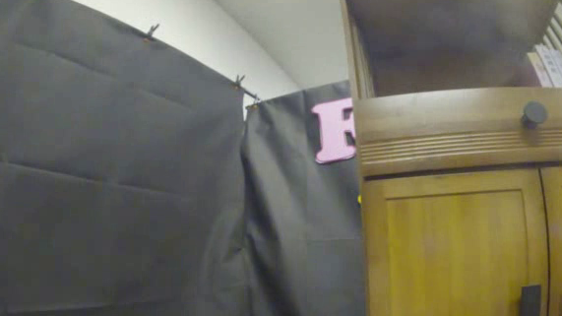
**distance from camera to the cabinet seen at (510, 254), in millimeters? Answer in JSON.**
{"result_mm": 397}

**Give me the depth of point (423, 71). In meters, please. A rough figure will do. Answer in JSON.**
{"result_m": 0.93}

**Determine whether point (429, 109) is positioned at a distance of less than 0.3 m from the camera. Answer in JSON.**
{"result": false}

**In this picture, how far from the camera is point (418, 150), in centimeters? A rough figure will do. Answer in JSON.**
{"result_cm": 53}

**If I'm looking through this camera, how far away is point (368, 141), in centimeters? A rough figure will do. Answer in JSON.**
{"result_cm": 57}

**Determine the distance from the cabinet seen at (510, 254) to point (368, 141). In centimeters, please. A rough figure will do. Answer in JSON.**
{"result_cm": 35}

